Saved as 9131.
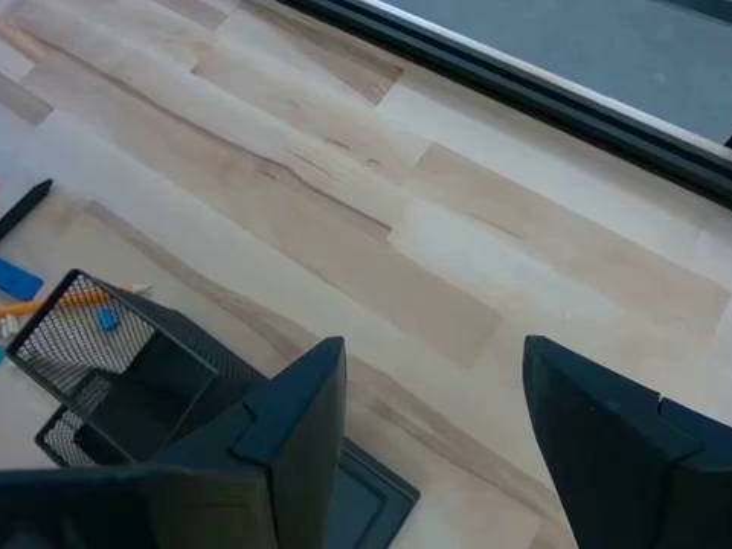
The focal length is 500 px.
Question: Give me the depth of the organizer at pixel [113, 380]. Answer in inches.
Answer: 13.3

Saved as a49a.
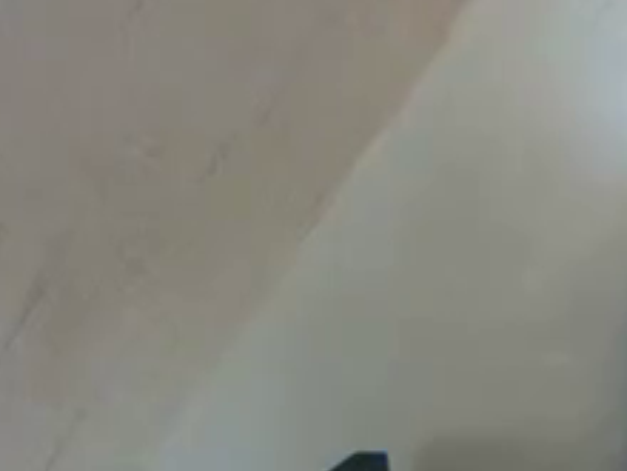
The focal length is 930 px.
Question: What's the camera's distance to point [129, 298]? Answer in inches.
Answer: 4.4

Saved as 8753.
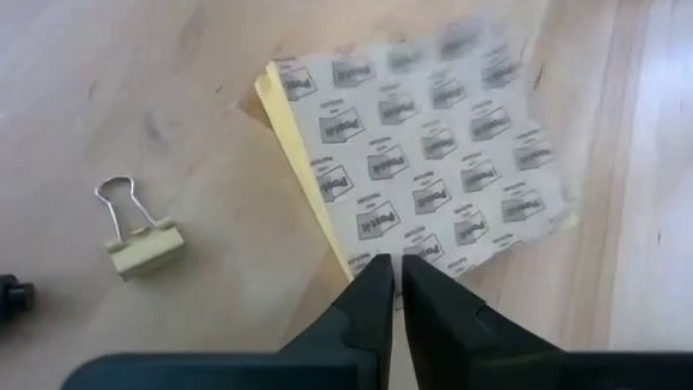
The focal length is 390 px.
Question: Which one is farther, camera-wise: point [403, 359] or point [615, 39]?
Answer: point [615, 39]

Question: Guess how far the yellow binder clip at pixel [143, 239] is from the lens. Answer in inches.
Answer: 3.4

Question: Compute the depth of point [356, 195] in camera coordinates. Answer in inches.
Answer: 4.2

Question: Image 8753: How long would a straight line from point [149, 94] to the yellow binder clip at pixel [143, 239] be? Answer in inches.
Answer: 1.4

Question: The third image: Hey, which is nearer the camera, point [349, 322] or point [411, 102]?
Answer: point [349, 322]

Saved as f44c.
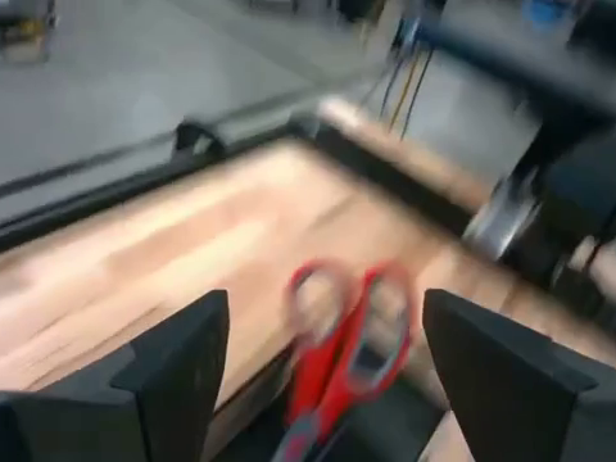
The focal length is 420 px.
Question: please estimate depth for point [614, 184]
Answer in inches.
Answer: 15.7

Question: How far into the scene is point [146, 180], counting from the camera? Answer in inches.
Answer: 17.7

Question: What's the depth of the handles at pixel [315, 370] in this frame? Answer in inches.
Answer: 9.4

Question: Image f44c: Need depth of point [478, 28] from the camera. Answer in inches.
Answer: 30.4

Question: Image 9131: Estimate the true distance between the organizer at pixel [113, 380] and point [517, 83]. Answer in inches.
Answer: 13.7

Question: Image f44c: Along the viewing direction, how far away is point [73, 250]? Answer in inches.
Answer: 14.7

